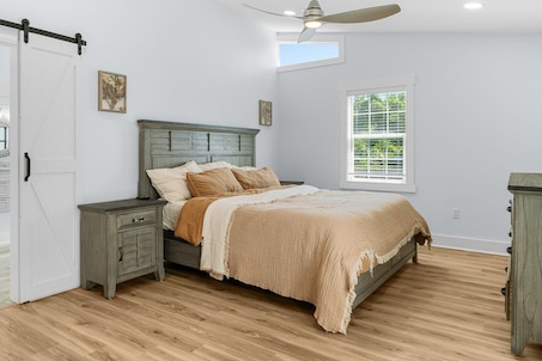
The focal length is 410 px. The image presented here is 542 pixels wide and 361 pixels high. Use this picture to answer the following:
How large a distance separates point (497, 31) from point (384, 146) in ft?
6.00

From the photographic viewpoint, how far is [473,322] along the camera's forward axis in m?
3.09

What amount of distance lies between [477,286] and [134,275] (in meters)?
3.01

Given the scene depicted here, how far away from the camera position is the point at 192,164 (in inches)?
179

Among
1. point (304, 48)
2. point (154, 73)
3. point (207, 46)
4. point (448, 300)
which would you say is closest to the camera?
point (448, 300)

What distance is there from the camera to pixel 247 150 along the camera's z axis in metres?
5.76

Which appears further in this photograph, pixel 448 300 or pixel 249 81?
pixel 249 81

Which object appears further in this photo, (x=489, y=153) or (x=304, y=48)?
(x=304, y=48)

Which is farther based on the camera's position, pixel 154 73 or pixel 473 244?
pixel 473 244

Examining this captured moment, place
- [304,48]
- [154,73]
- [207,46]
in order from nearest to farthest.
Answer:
[154,73], [207,46], [304,48]

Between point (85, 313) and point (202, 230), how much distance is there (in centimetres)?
115

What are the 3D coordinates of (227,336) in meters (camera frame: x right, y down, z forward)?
(-0.29, 1.00, 2.72)

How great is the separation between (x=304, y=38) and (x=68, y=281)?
120 inches

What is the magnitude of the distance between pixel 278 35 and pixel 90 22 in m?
3.50

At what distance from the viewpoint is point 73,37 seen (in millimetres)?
3390

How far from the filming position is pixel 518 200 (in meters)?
2.52

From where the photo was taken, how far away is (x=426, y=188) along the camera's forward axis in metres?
5.49

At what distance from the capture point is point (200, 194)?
4.09 meters

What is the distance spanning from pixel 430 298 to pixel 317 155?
3.04 m

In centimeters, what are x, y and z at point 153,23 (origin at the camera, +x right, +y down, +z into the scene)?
(-125, -168, 422)

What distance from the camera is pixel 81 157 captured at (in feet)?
11.6

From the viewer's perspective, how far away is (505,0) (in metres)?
3.75

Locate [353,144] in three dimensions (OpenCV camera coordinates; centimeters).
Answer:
(115, -53, 599)
